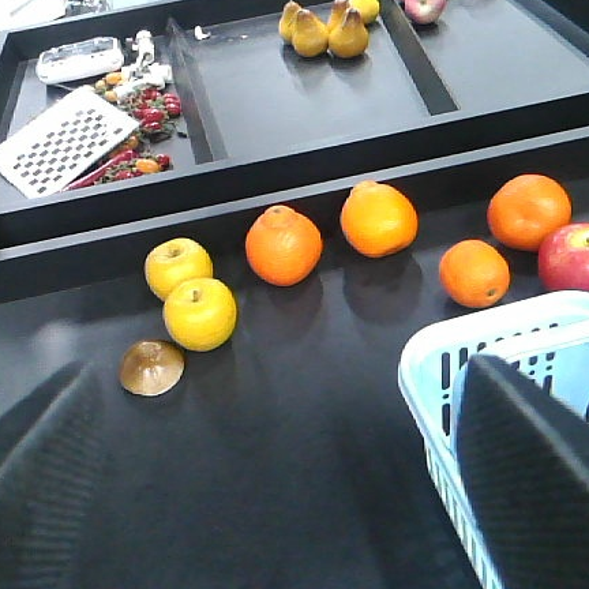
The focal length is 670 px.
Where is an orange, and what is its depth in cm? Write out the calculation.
Position in the image: (378, 218)
Edge pixels: (344, 203), (413, 238)
Apparent size = √((413 - 344)² + (238 - 203)²) = 77 px
Actual size ≈ 9.2 cm
Depth = focal length × actual size / apparent size = 670 × 9.2 / 77 = 80.1 cm
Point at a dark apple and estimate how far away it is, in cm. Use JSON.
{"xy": [581, 257], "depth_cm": 69.1}
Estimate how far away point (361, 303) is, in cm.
78.7
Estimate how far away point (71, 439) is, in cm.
9.6
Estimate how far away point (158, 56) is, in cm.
138.1
